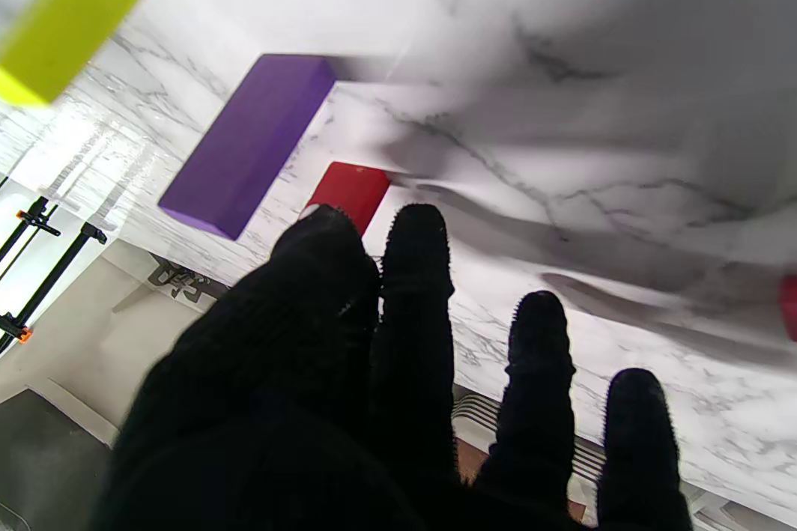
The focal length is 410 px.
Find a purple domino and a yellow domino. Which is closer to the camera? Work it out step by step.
Purple domino: at (222, 181), depth ≈ 7.9 cm
Yellow domino: at (46, 49), depth ≈ 5.2 cm
Depths: 5.2 < 7.9
Answer: yellow domino
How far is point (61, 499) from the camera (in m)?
0.694
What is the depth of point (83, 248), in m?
0.812
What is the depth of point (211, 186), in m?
0.080
